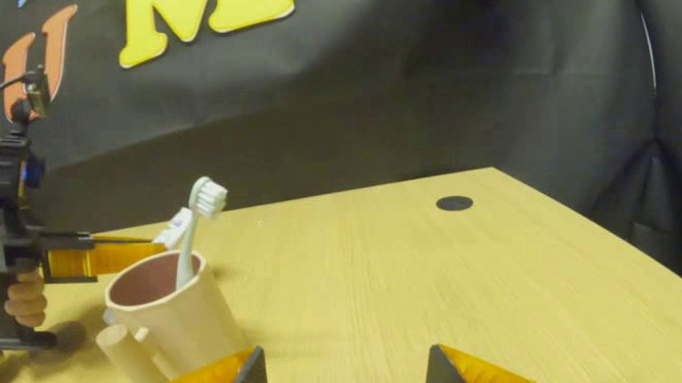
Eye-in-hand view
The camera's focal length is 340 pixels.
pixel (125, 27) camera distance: 46.5 cm
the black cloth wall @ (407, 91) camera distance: 52.2 cm
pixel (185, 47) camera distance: 48.7 cm
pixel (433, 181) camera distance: 57.6 cm
